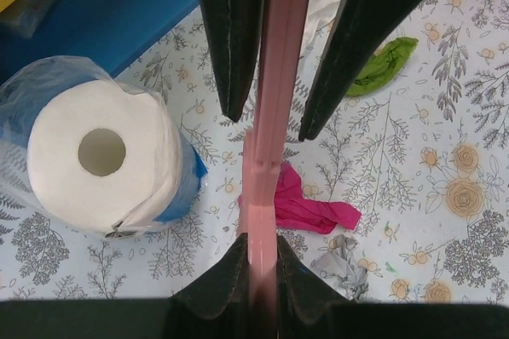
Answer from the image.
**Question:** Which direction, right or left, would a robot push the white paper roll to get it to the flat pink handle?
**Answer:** right

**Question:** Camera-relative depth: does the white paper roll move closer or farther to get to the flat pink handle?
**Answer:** closer

